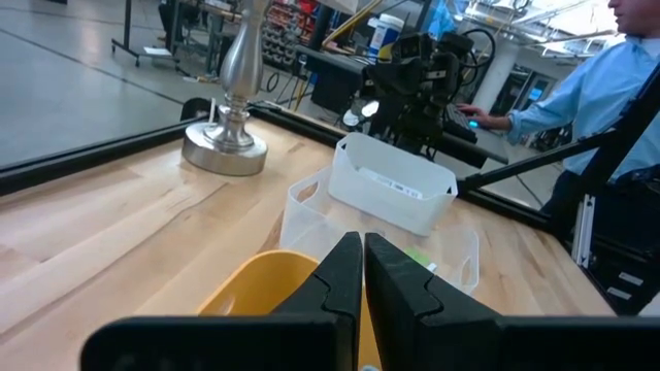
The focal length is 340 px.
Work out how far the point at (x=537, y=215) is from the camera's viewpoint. 0.685 m.
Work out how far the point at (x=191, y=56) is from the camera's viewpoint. 3.624 m.
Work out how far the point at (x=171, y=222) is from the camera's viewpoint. 0.343 m.
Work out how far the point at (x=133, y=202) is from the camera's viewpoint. 0.351 m.
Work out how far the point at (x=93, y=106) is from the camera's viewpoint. 2.209 m.
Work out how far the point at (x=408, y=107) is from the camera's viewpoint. 0.675 m.
